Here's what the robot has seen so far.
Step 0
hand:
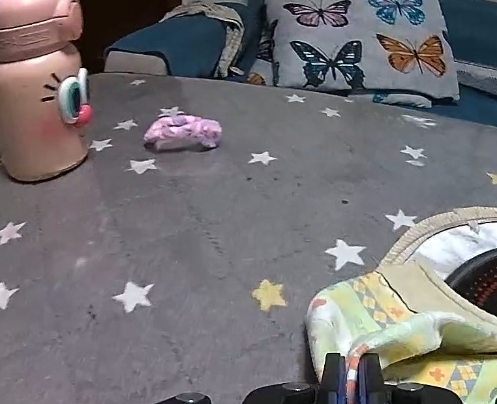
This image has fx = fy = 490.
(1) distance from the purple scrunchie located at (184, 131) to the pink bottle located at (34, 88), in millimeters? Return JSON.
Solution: {"estimate_mm": 135}
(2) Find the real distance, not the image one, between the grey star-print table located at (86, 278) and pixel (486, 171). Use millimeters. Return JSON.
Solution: {"estimate_mm": 340}
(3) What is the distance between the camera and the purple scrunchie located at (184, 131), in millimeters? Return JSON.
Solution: {"estimate_mm": 414}
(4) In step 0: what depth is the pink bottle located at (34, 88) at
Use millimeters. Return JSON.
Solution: {"estimate_mm": 344}
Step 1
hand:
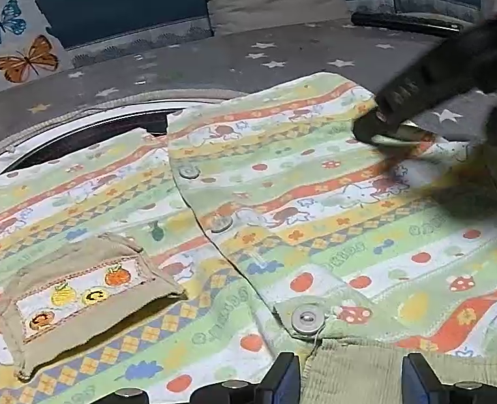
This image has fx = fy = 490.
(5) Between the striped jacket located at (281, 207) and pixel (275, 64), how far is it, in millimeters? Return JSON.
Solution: {"estimate_mm": 286}
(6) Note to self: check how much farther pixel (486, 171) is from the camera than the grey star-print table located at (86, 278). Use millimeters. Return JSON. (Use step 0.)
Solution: {"estimate_mm": 118}
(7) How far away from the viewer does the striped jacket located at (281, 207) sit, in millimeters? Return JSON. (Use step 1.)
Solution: {"estimate_mm": 266}
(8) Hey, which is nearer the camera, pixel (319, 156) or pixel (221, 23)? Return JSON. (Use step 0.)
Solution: {"estimate": "pixel (319, 156)"}
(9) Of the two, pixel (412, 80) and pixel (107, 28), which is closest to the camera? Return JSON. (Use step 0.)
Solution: {"estimate": "pixel (412, 80)"}
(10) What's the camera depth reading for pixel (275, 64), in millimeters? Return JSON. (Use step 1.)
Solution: {"estimate_mm": 510}
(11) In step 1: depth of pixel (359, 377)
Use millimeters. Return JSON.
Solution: {"estimate_mm": 151}
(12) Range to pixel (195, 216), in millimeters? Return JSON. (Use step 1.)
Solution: {"estimate_mm": 266}
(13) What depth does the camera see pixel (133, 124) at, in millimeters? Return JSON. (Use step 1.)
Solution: {"estimate_mm": 405}
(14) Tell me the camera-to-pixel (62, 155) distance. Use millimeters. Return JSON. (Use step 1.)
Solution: {"estimate_mm": 371}
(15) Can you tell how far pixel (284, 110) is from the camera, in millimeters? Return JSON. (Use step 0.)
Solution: {"estimate_mm": 505}
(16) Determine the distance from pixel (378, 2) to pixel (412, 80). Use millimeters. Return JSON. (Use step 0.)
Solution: {"estimate_mm": 311}
